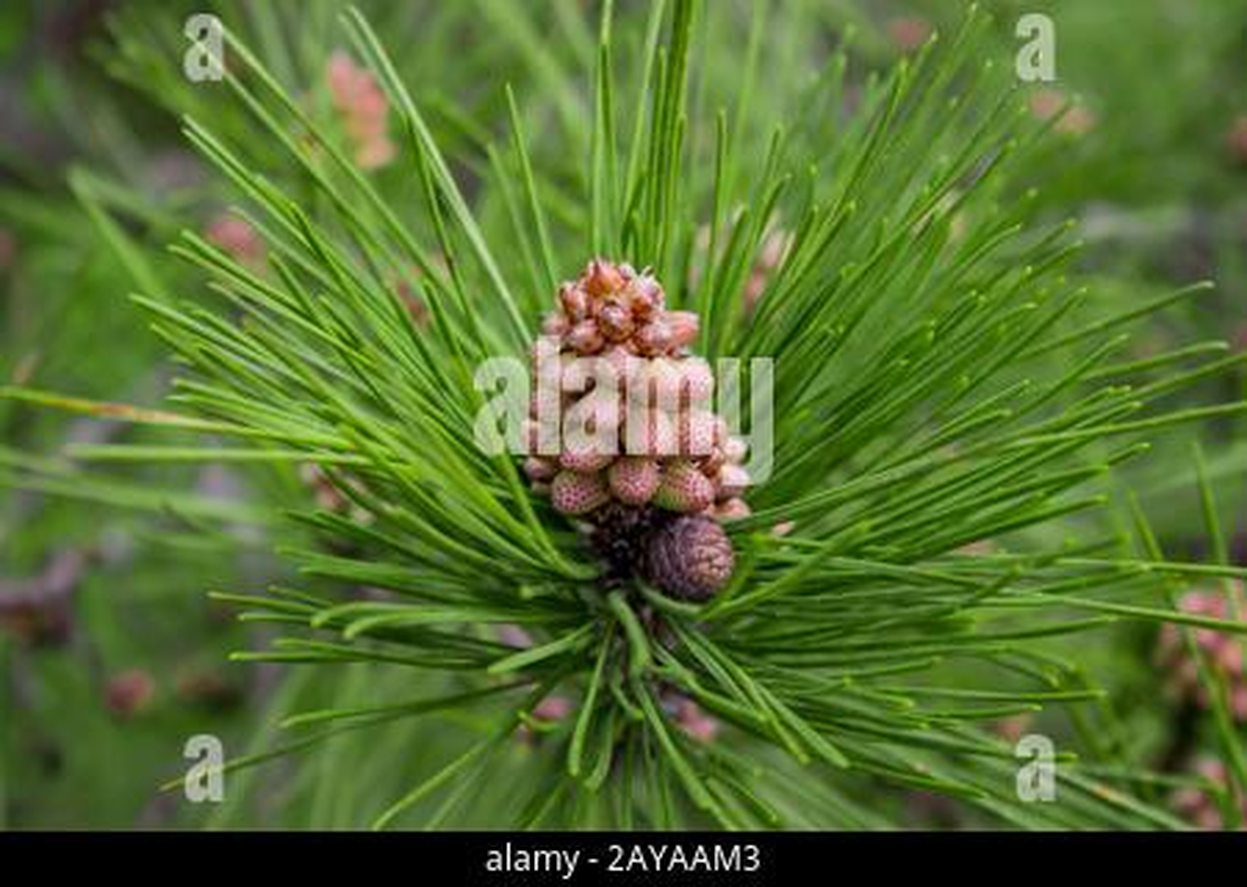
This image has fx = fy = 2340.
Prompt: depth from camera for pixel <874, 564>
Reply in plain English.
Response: Looking through the camera, pixel <874, 564> is about 362 millimetres away.

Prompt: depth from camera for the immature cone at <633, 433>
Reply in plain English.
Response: Looking through the camera, the immature cone at <633, 433> is about 368 millimetres away.

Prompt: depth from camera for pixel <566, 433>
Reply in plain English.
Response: Looking through the camera, pixel <566, 433> is about 373 millimetres away.

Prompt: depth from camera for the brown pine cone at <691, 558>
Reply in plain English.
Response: Looking through the camera, the brown pine cone at <691, 558> is about 379 millimetres away.

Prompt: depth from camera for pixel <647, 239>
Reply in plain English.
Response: Looking through the camera, pixel <647, 239> is about 387 millimetres away.

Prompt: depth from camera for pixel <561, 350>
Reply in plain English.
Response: Looking through the camera, pixel <561, 350> is about 372 millimetres away.

